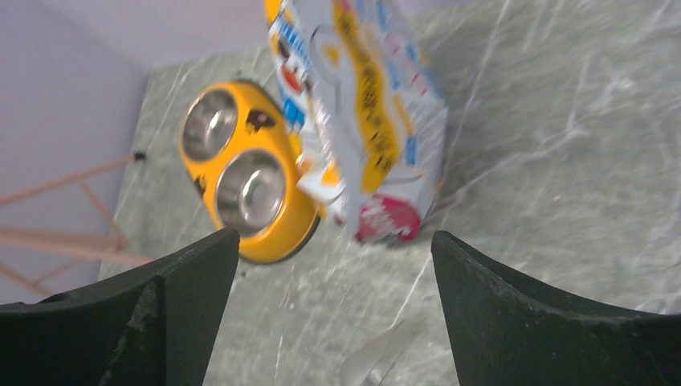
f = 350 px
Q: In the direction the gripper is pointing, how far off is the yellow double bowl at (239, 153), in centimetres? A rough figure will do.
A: ~32 cm.
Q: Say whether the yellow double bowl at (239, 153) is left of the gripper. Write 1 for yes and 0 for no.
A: 1
